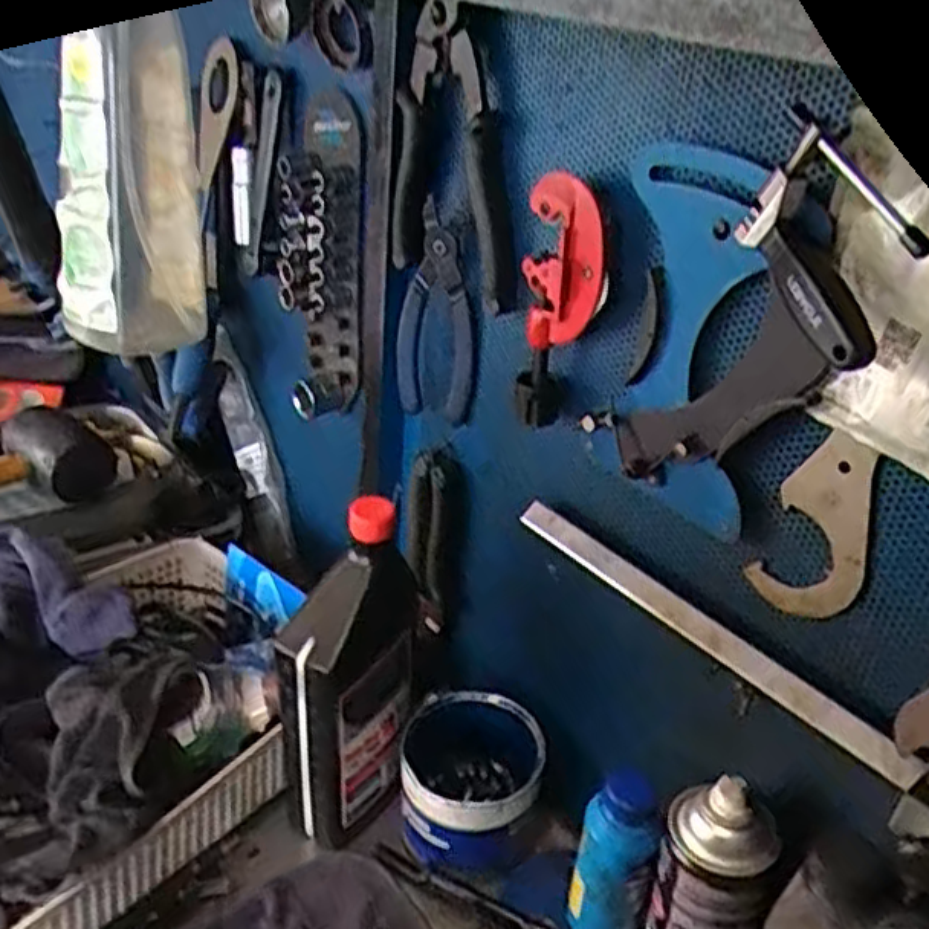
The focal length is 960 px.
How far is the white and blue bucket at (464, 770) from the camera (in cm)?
71.1
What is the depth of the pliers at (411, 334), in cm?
68.1
